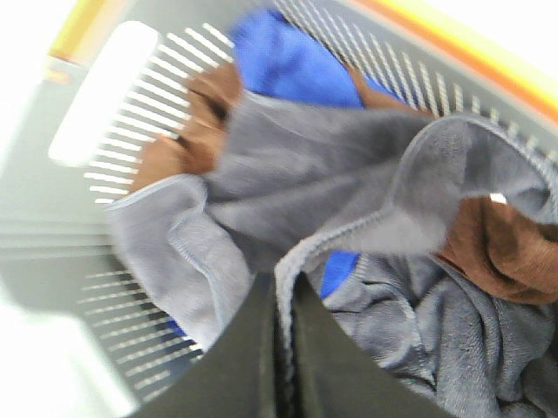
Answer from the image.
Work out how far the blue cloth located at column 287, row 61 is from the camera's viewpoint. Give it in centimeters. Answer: 30.7 cm
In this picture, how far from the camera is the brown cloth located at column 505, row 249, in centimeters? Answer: 24.2 cm
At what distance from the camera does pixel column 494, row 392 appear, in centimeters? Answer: 24.8 cm
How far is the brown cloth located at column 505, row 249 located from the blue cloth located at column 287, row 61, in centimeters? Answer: 18.5 cm
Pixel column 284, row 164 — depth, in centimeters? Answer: 31.8 cm
